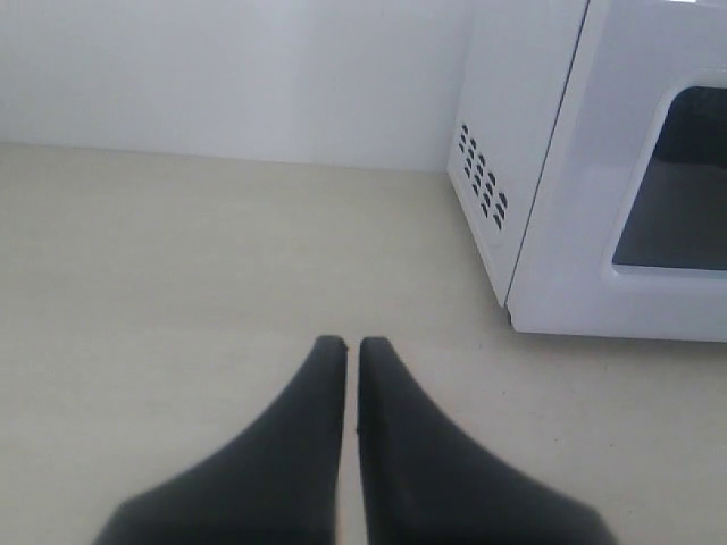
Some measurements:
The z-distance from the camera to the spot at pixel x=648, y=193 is 13.5 inches.
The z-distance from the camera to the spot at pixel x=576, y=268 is 14.7 inches.
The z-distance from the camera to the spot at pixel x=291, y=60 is 23.6 inches.
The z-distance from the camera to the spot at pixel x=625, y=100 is 12.4 inches.
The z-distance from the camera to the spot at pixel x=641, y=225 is 14.0 inches.
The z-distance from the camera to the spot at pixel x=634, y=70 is 12.0 inches.
